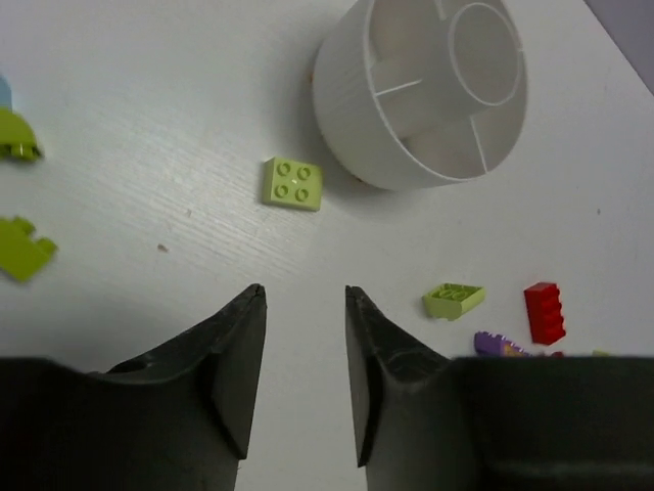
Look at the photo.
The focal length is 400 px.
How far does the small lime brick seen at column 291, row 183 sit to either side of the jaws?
1.6cm to the left
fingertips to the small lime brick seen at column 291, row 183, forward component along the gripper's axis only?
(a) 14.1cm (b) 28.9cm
a
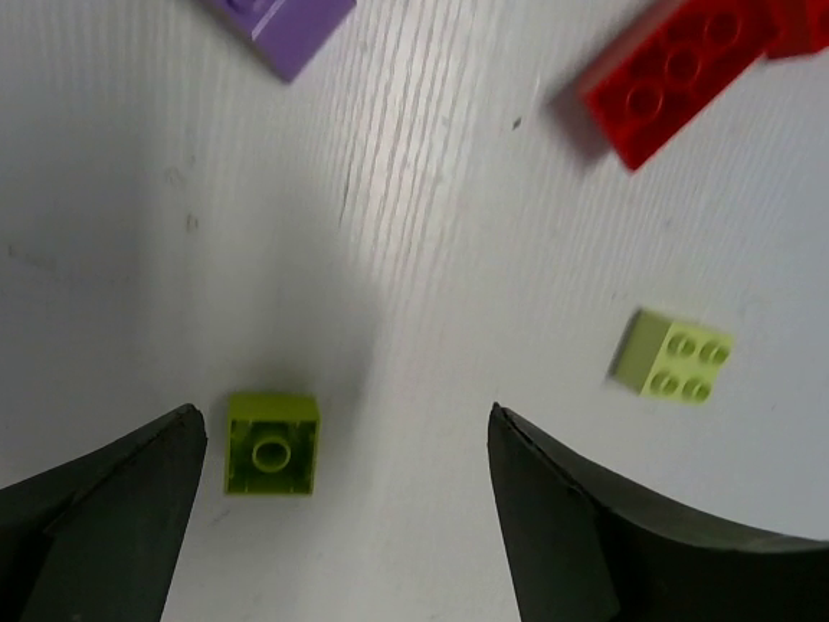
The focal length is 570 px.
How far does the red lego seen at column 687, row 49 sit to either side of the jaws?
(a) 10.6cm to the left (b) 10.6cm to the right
b
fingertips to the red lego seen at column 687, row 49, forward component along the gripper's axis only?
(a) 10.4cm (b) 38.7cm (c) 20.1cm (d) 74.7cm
a
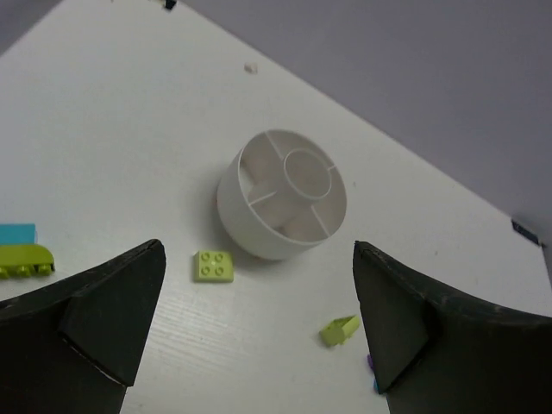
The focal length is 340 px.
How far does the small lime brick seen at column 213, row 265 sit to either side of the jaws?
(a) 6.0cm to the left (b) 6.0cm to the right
a
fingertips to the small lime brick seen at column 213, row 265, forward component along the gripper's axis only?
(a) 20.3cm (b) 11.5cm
b
